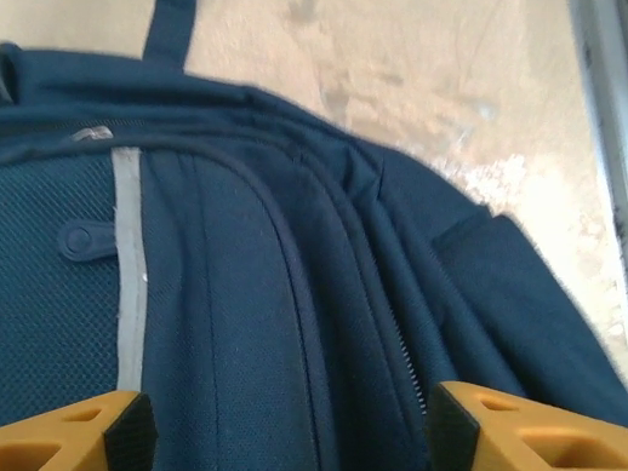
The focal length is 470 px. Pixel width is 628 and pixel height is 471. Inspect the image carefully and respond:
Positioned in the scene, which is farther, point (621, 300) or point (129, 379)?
point (621, 300)

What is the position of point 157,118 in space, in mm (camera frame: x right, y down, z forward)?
(-62, -46, 182)

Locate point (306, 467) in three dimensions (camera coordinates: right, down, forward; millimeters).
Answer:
(-2, 61, 124)

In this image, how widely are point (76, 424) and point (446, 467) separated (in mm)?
64

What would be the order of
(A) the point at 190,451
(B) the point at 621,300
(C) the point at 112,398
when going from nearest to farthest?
(C) the point at 112,398 → (A) the point at 190,451 → (B) the point at 621,300

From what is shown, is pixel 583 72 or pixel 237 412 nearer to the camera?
pixel 237 412

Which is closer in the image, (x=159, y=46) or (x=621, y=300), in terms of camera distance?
(x=621, y=300)

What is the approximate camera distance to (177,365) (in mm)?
130

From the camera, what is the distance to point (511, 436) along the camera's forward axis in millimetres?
71

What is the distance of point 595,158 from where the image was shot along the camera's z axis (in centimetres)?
20.0

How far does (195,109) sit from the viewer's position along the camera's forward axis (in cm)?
17.6

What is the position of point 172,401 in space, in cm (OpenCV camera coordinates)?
(-3.8, 4.5, 12.6)

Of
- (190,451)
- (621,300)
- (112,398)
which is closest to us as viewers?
(112,398)

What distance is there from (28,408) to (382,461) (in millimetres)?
104

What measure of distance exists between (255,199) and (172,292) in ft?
0.122

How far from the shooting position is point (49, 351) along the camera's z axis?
5.43 inches

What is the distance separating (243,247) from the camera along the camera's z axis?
13.9 cm

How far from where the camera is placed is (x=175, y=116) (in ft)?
0.591

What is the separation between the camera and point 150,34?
0.237 meters

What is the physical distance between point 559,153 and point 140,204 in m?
0.168

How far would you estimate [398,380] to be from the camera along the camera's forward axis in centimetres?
12.7

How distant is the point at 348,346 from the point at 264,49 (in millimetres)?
159

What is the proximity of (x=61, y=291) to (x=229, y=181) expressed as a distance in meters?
0.063
